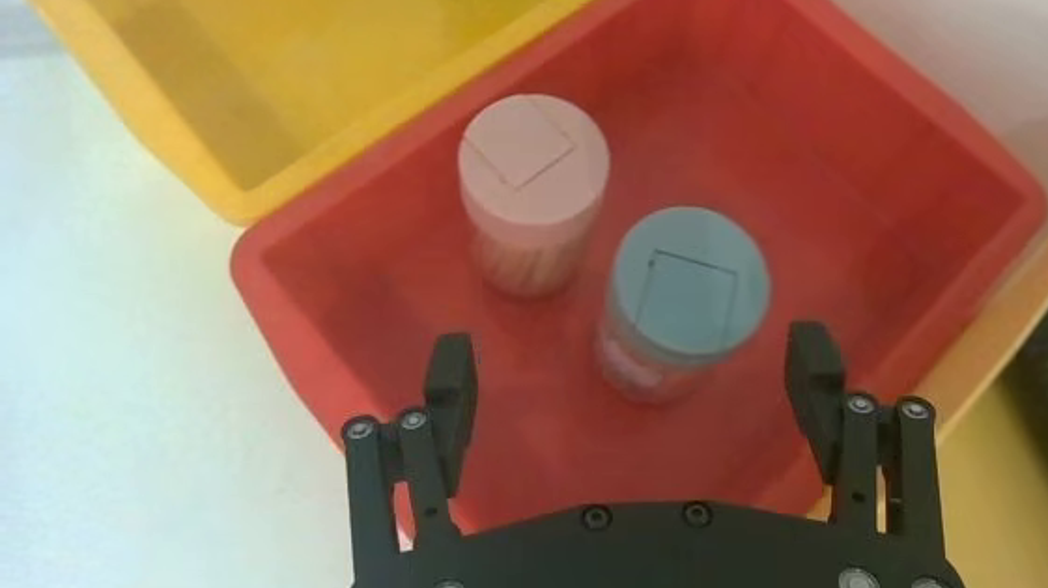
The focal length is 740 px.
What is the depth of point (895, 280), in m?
0.326
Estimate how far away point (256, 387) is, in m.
0.284
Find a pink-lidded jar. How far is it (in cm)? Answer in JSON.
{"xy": [533, 157], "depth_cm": 24.2}
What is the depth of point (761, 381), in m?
0.303
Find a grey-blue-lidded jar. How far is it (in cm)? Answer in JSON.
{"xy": [692, 288], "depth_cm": 22.9}
